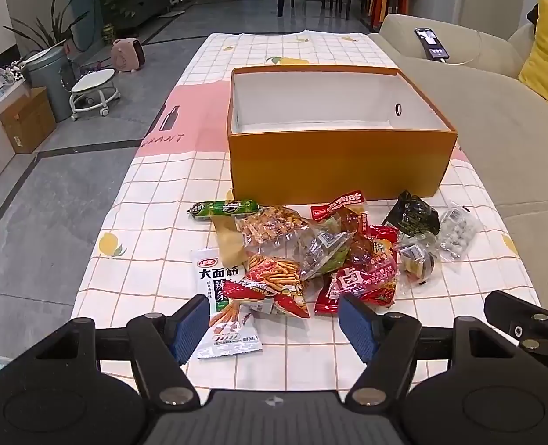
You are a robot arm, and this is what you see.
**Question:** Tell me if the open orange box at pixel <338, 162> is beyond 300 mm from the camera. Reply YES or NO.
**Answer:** YES

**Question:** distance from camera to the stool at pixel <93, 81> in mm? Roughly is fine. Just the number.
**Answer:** 1393

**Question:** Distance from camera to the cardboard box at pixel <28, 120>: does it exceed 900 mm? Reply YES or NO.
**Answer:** YES

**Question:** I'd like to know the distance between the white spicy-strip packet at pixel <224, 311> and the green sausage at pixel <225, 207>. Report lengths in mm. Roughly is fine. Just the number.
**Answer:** 140

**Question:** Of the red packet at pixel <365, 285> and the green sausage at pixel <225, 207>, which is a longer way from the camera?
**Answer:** green sausage

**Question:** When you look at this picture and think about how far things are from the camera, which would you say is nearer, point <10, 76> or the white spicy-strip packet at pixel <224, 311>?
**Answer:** white spicy-strip packet at pixel <224, 311>

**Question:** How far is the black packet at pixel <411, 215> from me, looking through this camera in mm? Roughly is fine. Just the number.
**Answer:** 395

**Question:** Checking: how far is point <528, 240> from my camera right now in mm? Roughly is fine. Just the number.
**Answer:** 409

